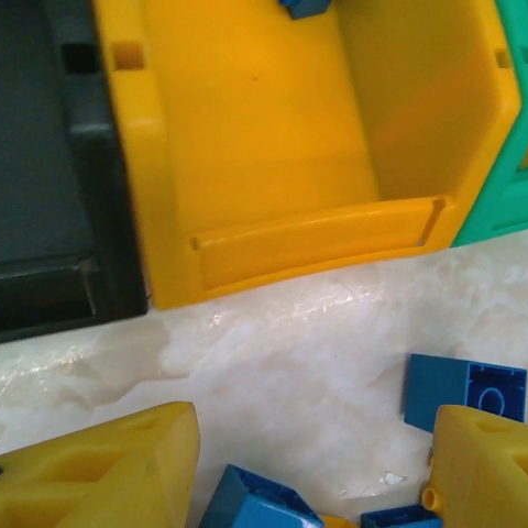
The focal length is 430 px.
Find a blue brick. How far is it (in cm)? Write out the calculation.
Location: (438, 382)
Endpoints: (405, 390), (524, 405)
Size in the image = √((524 − 405)² + (405 − 390)²) = 120 px
Actual size ≈ 5.0 cm
Distance from the camera = focal length × actual size / size in the image = 430 × 5.0 / 120 = 17.9 cm
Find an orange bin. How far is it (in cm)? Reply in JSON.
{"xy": [331, 140], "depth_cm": 19.9}
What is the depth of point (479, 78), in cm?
14.1
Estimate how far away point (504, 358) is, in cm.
22.9
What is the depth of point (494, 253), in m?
0.233
